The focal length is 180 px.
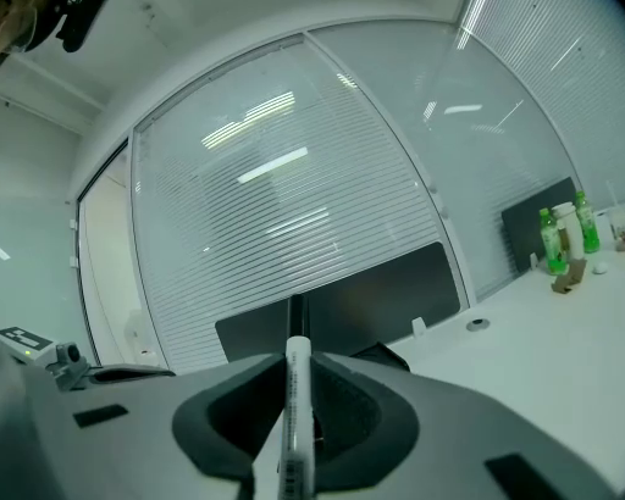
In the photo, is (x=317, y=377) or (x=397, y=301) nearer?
(x=317, y=377)

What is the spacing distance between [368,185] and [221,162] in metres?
0.594

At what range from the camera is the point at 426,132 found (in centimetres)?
59.8

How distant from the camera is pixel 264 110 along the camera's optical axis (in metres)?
0.704

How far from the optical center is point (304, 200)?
0.627 m

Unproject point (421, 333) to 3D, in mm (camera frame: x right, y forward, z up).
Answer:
(337, 488, -248)

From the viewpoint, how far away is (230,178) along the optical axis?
2.213 ft

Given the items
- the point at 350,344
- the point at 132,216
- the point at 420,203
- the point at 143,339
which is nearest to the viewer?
the point at 350,344

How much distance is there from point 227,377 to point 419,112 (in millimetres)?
952

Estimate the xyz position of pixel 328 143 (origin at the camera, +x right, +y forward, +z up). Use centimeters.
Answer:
(6.5, 64.3, 39.9)

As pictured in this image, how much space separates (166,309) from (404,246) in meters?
0.970

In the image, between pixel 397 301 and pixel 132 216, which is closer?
pixel 397 301

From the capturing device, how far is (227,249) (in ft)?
2.094

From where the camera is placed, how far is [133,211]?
712mm

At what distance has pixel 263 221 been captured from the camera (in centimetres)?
63.6

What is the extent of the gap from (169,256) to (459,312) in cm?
112.9

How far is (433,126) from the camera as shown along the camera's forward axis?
1.963 feet

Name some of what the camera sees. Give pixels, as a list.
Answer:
- white pen (293, 445)
